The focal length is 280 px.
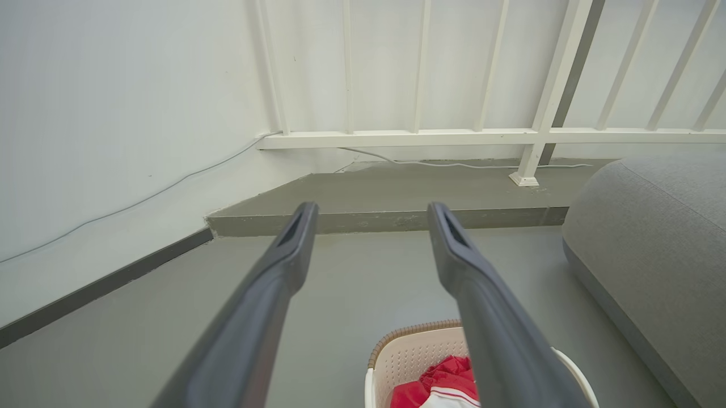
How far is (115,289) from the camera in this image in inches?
26.49

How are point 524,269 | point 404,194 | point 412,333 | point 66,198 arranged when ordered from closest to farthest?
point 412,333, point 66,198, point 524,269, point 404,194

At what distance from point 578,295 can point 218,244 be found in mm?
955

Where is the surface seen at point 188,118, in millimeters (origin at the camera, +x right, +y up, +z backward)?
(-415, 183, -654)

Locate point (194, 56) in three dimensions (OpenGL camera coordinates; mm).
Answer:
(-379, 314, -615)

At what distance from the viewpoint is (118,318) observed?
1.980 feet

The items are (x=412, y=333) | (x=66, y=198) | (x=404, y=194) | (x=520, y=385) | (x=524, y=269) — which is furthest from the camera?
(x=404, y=194)

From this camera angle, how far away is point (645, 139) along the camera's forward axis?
83.3cm

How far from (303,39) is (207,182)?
48.7 cm

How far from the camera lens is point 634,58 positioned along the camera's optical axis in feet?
2.38

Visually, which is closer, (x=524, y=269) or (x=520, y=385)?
(x=520, y=385)

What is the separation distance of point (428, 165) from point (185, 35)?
0.82m

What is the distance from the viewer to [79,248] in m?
0.59

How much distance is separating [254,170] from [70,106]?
42.6cm

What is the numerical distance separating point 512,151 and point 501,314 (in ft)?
3.92

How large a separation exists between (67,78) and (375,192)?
75.2cm

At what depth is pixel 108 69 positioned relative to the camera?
51.7 cm

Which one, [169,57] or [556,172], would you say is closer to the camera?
[169,57]

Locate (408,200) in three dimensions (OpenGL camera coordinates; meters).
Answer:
(0.145, -0.020, -0.853)

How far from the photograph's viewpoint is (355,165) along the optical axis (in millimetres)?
1072

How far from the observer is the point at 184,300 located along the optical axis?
0.65 meters

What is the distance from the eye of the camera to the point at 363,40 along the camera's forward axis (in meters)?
0.89

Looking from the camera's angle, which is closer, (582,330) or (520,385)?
(520,385)
